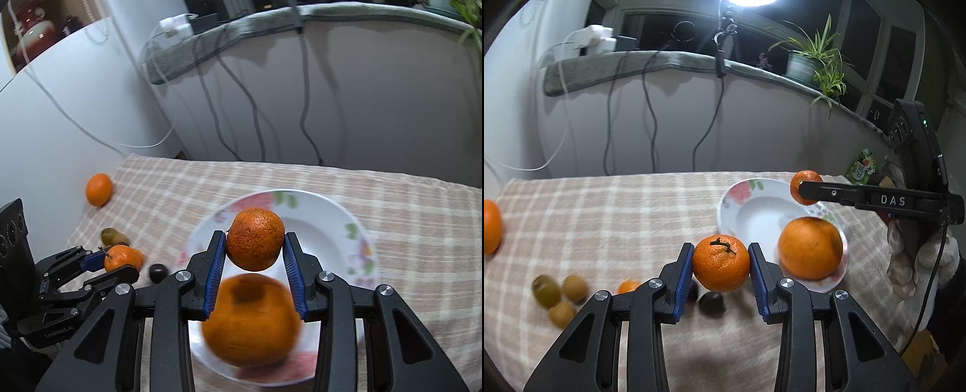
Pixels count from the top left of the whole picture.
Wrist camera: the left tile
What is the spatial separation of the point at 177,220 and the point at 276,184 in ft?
0.473

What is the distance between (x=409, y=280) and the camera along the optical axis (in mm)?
126

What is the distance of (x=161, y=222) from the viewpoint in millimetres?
285

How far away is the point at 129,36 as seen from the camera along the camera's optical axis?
1.227 ft

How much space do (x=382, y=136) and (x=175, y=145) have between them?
598mm

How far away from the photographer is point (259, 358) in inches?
3.74

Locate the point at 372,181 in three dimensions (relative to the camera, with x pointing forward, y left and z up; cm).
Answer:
(20.6, -15.6, 1.6)

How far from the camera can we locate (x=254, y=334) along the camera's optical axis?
100 mm

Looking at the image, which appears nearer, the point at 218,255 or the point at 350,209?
the point at 218,255

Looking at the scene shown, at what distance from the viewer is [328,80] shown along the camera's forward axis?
300mm

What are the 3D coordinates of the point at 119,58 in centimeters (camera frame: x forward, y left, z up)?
(39.0, 34.3, 36.8)

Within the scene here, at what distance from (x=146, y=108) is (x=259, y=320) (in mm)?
604

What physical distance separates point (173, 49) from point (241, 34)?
189 millimetres

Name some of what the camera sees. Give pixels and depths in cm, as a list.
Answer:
- big orange (251, 321): 10.5 cm
- plate (319, 215): 17.8 cm

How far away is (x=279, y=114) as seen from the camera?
414 mm

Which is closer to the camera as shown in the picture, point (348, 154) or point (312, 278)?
point (312, 278)

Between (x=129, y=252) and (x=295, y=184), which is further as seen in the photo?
(x=295, y=184)

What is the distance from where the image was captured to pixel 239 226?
0.112 metres
